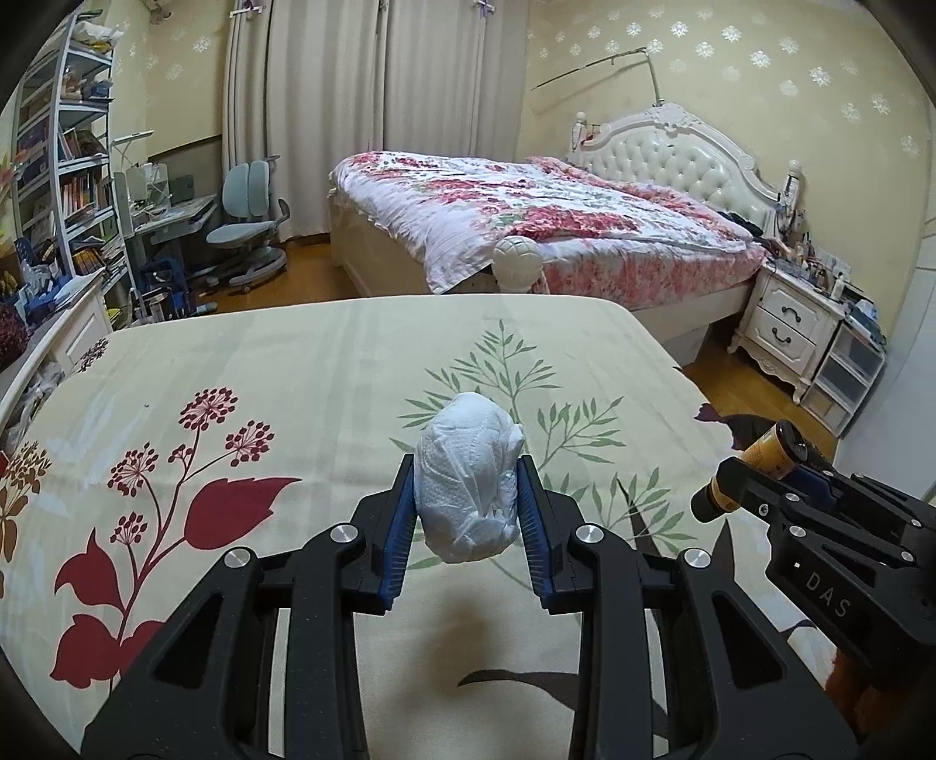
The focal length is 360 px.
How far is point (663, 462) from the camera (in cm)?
22.7
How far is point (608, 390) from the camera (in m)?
0.288
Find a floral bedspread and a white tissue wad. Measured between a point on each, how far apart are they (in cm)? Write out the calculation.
Floral bedspread: pixel (629, 244), depth: about 80.6 cm
White tissue wad: pixel (469, 449), depth: about 9.9 cm
Gap across the image: about 54.0 cm
Depth gap = 80.6 - 9.9 = 70.7 cm
Distance = sqrt(gap across the image^2 + depth gap^2) = sqrt(54.0^2 + 70.7^2) = 89.0 cm
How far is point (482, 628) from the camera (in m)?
0.138
